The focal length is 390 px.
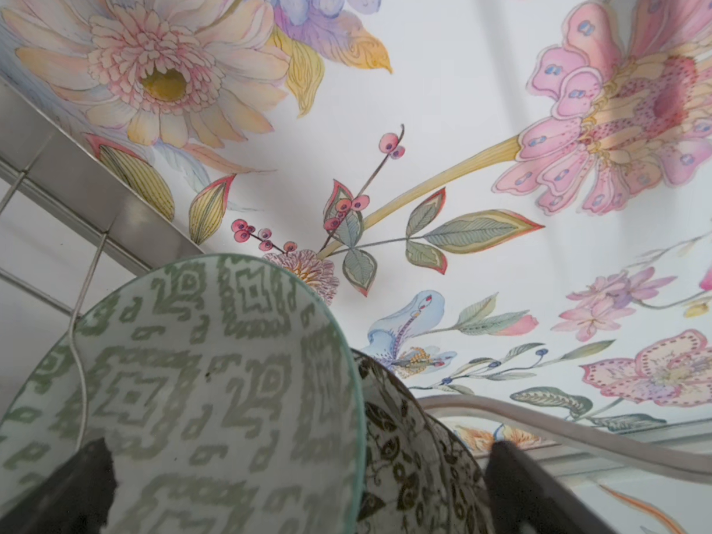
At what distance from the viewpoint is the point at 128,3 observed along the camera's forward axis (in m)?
0.164

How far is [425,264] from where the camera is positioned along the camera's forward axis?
0.337 m

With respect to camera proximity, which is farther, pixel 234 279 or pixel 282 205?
pixel 282 205

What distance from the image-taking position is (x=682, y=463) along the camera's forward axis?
229 mm

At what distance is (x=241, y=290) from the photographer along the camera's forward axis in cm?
14.1

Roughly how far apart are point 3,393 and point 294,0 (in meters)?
0.204

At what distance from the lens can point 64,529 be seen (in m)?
0.072

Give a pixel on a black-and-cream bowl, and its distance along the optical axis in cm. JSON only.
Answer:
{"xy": [417, 485], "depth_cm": 18.4}

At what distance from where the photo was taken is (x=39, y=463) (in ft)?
0.386

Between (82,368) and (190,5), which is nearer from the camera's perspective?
(82,368)

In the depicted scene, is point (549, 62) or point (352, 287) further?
point (352, 287)

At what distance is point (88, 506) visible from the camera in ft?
0.262

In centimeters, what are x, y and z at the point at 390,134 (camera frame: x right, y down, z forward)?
(1.9, -7.7, 24.2)

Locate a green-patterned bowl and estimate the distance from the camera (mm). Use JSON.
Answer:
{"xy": [212, 393], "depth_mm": 153}

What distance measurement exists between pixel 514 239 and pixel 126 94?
287 millimetres

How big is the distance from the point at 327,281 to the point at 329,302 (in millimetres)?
28

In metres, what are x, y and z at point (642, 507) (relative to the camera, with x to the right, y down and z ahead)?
(0.348, 0.278, 0.569)

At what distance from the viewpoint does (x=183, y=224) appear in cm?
25.9

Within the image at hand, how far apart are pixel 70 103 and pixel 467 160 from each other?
0.240 meters
